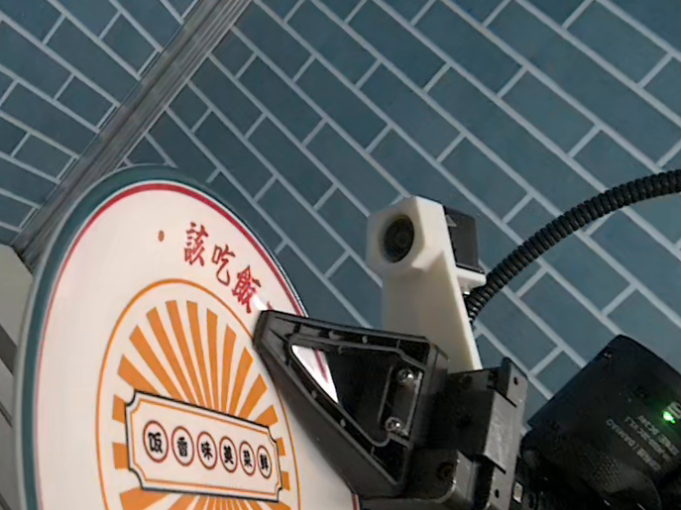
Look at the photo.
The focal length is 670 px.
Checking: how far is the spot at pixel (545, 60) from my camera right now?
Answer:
781 mm
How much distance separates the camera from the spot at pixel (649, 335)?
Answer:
717 mm
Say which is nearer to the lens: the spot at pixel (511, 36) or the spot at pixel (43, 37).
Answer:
the spot at pixel (43, 37)
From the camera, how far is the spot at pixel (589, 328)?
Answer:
729 mm
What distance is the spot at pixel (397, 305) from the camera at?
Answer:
308 mm
